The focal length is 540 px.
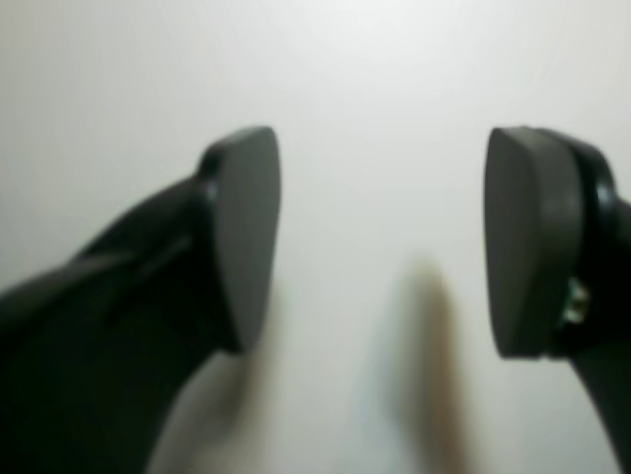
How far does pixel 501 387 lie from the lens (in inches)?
6.87

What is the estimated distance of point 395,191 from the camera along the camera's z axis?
17.4 centimetres

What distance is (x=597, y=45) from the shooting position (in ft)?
0.54

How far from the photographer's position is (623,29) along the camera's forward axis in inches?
6.41

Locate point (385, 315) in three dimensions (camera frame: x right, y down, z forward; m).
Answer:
(0.023, 0.025, 0.177)

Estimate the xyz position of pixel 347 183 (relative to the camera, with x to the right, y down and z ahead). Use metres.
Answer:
(0.011, -0.018, 0.175)

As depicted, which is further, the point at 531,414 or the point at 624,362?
the point at 531,414

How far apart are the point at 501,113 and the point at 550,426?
0.342 feet

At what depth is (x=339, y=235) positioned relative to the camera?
0.579 ft

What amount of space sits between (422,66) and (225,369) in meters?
0.12

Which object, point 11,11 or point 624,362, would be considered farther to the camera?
point 11,11

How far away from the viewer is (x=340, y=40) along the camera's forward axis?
0.17m

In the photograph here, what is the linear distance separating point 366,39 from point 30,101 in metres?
0.11

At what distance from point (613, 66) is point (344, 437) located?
15.1 cm

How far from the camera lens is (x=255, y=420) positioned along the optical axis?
7.22 inches

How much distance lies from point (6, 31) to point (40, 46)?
0.038 ft

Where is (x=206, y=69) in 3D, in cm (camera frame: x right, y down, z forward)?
(-3.4, -5.5, 17.7)

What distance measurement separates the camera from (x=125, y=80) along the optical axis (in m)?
0.18

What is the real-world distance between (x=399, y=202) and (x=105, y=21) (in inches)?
4.37

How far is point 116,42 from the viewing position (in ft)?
0.59

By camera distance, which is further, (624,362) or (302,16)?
(302,16)
